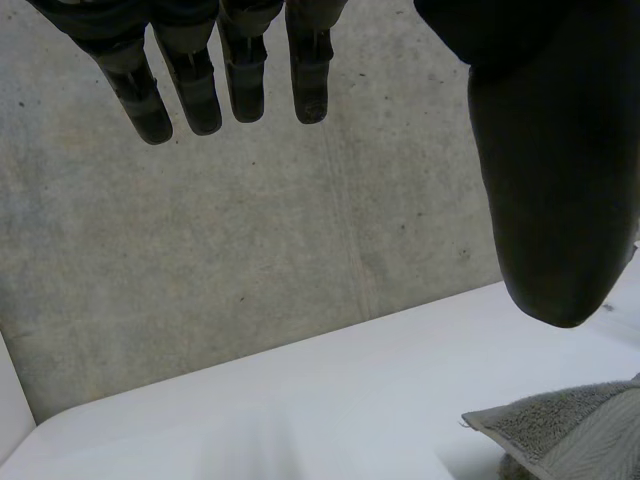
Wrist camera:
- the surface at (93,352) camera depth: 24.7 inches
- range to the surface at (302,447): 16.5 inches
- the surface at (471,196) camera depth: 28.9 inches
- the surface at (182,257) observed depth: 25.1 inches
